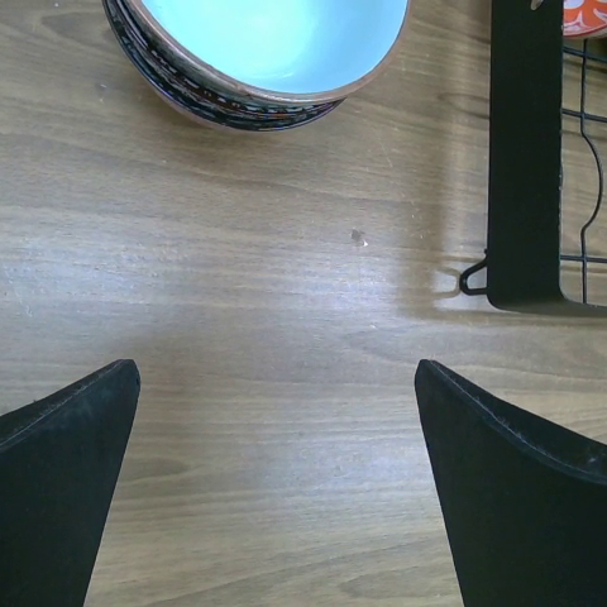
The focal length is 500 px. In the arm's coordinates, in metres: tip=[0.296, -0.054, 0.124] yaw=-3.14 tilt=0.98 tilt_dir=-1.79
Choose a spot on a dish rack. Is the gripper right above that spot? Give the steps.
Dish rack: at (592, 221)
Where the gripper would land: (219, 361)
Gap right in the picture ~ 0.247 m
Gap up in the picture ~ 0.090 m
Picture right, in the arm's axes = (cos(yaw), sin(yaw)) = (cos(-3.14), sin(-3.14)) = (-1.000, -0.002)
Picture up, in the arm's axes = (-sin(yaw), cos(yaw)) = (0.002, -1.000)
Move = gap right * picture right + gap up * picture up = 0.247 * (-1.000, -0.002) + 0.090 * (0.002, -1.000) = (-0.247, -0.090) m
New position = tip + move = (0.296, -0.054) + (-0.247, -0.090) = (0.049, -0.144) m
Length of the move = sqrt((-0.247)**2 + (-0.090)**2) = 0.263 m
Lined up (within 0.02 m)? 0.263 >= 0.02, so no
